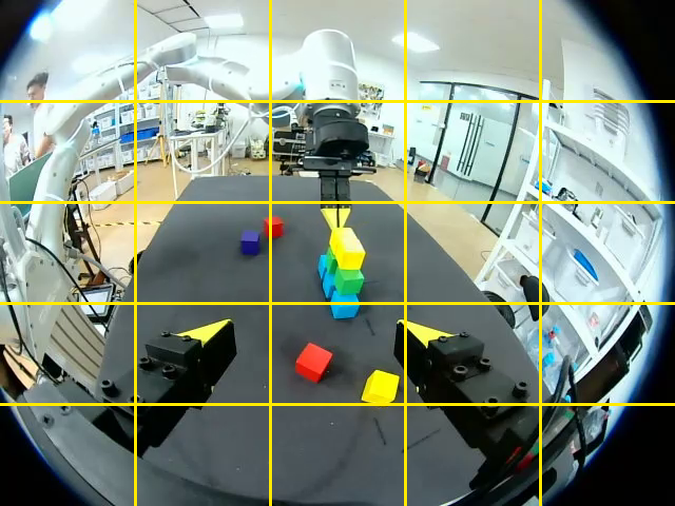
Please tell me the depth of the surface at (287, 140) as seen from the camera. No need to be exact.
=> 3.4 metres
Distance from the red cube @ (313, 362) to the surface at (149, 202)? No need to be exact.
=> 2.7 metres
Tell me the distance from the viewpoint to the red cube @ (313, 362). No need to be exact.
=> 0.2 metres
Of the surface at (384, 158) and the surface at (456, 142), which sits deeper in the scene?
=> the surface at (384, 158)
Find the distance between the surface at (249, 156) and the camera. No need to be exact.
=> 3.7 metres
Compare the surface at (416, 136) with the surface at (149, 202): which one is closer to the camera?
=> the surface at (149, 202)
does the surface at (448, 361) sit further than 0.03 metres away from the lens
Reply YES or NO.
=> YES
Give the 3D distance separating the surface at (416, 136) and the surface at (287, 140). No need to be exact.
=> 2.9 metres
